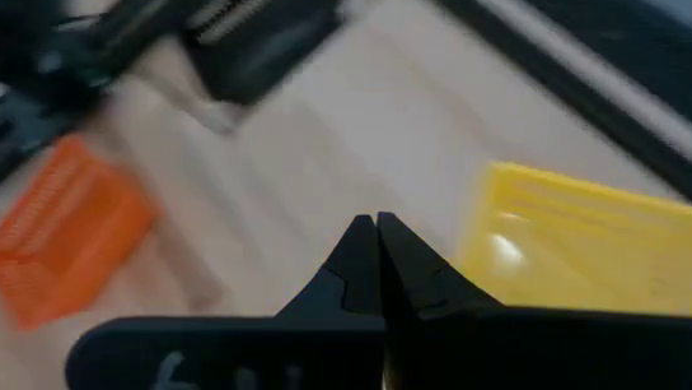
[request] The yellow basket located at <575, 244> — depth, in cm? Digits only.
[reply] 25.7
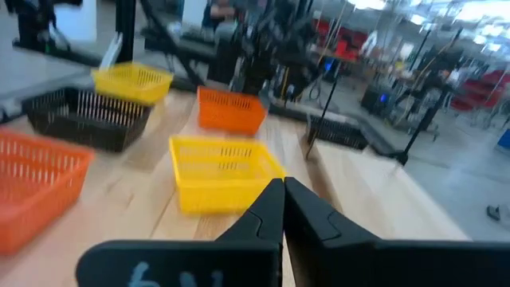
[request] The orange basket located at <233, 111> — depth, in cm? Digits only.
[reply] 57.1
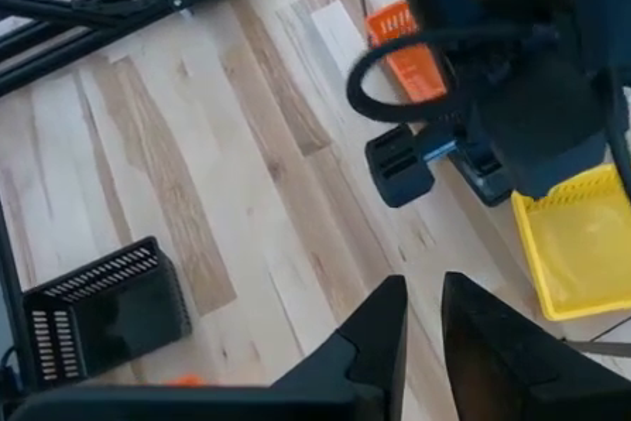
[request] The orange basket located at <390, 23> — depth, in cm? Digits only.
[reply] 49.0
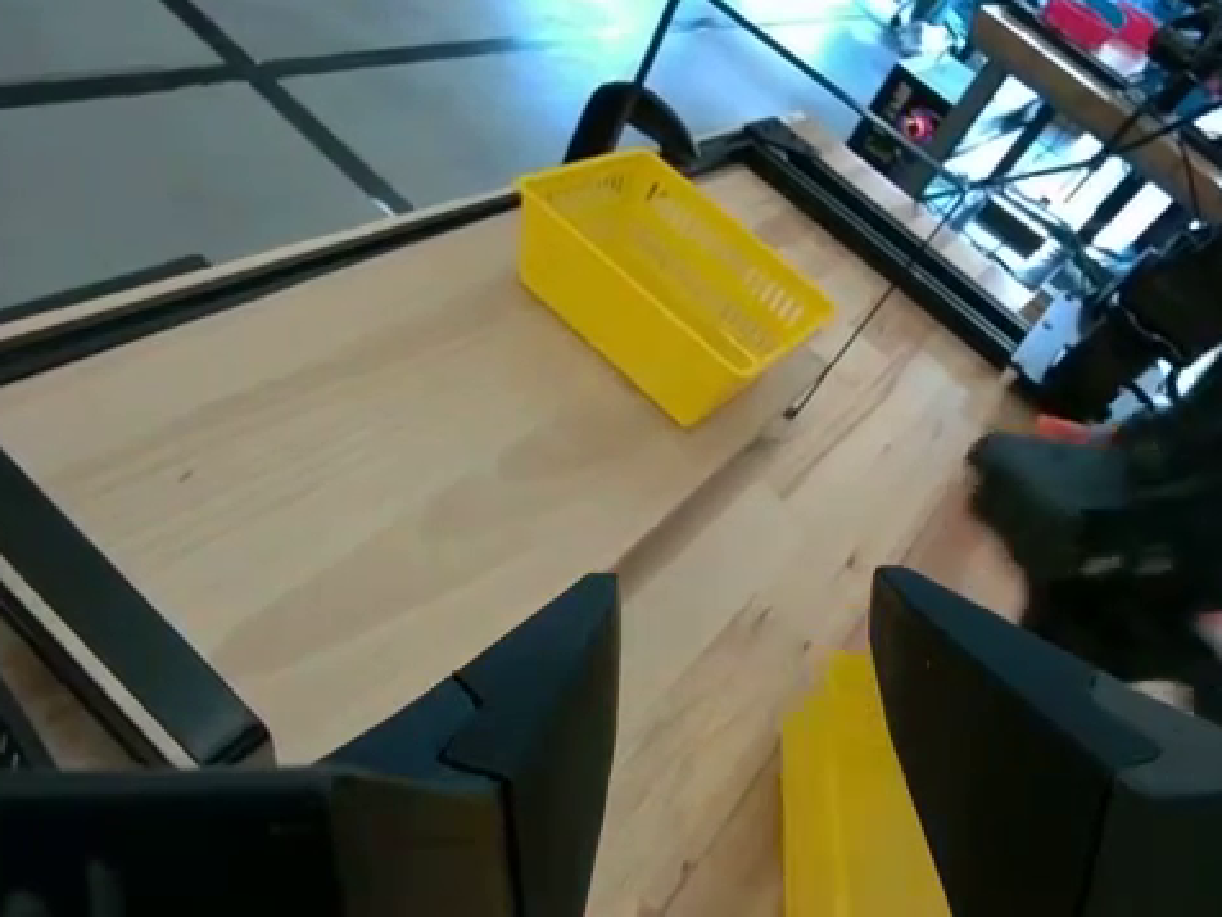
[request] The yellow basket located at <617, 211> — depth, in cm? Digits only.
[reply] 51.7
